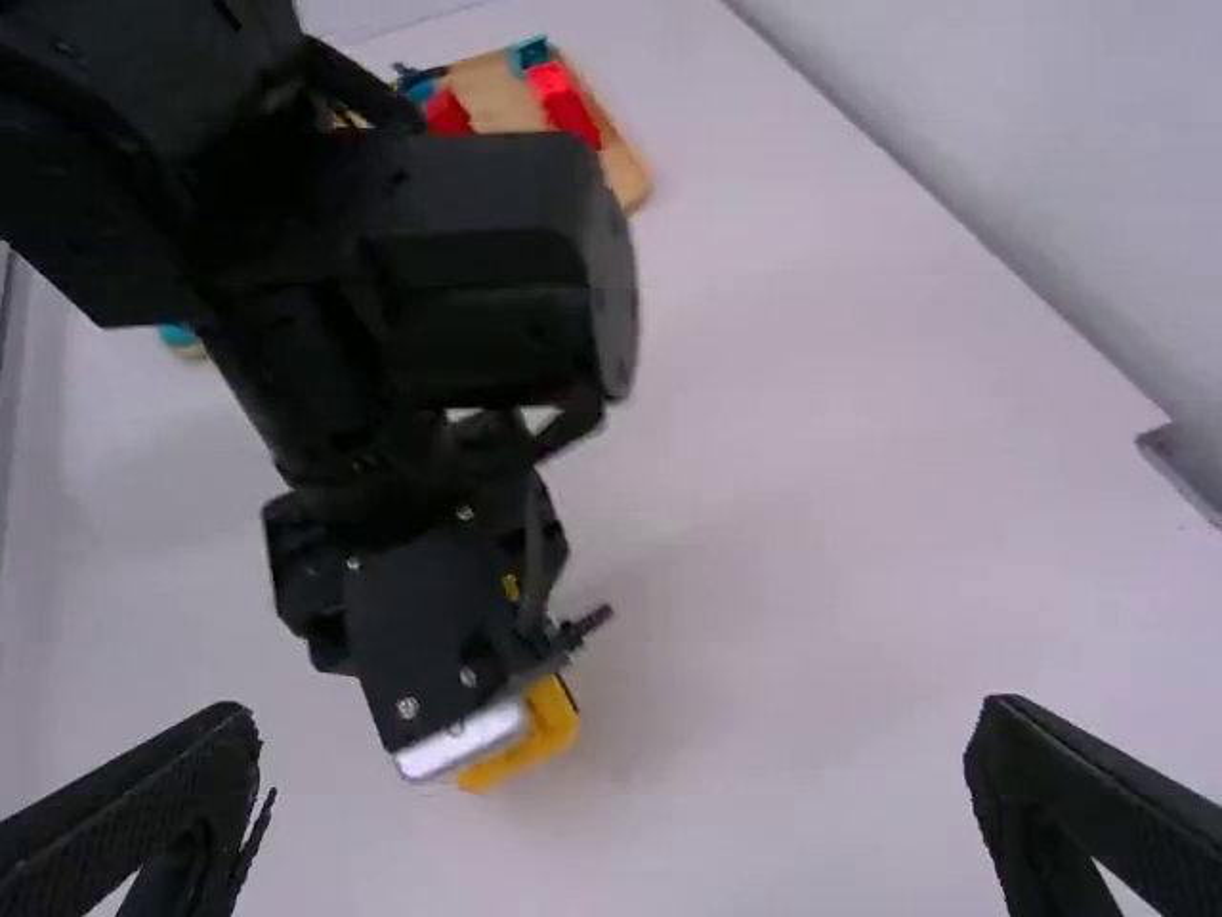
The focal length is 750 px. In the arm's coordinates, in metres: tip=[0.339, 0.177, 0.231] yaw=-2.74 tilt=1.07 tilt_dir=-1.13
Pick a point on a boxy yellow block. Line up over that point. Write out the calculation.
Boxy yellow block: at (541, 749)
Where the gripper would land: (679, 915)
Error right in the image ≈ -0.056 m
Error up in the image ≈ 0.061 m
Image right, in the arm's axes = (cos(yaw), sin(yaw)) = (cos(-2.74), sin(-2.74)) = (-0.920, -0.391)
Image up, in the arm's axes = (-sin(yaw), cos(yaw)) = (0.391, -0.920)
Move = error right * image right + error up * image up = -0.056 * (-0.920, -0.391) + 0.061 * (0.391, -0.920) = (0.075, -0.034) m
Target = tip + move = (0.339, 0.177) + (0.075, -0.034) = (0.414, 0.143) m
Distance to move = sqrt(0.075^2 + (-0.034)^2) = 0.082 m
Lined up already (within 0.02 m)? 0.082 >= 0.02, so no
